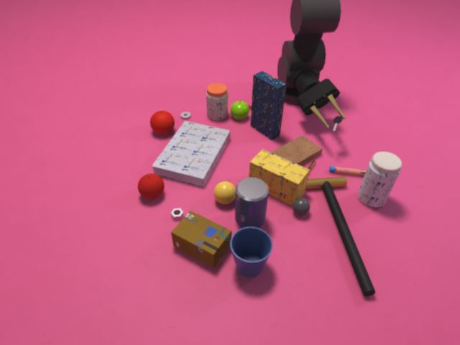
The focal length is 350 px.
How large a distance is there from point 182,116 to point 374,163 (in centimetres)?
61.5

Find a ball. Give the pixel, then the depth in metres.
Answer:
[301,206], 0.847 metres

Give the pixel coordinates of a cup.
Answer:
(251, 250)

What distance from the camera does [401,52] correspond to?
5.015ft

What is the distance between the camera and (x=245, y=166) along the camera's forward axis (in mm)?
1002

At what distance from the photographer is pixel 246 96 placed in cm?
126.4

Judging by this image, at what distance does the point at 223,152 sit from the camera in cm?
104.6

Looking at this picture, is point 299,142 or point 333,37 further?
point 333,37

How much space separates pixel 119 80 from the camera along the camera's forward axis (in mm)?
1337

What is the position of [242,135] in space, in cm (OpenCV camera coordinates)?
(3.9, -11.5, 110.3)

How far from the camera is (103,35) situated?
64.15 inches

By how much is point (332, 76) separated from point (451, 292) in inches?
35.17

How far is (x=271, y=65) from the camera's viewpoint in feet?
4.697

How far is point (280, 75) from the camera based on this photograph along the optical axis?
3.975ft

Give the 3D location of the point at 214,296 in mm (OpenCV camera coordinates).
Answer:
(-31, 252, 722)

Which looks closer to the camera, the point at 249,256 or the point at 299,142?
the point at 249,256

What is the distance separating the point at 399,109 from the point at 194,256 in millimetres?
881

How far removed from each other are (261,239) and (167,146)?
1.374 ft

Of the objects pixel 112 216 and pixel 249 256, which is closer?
pixel 249 256
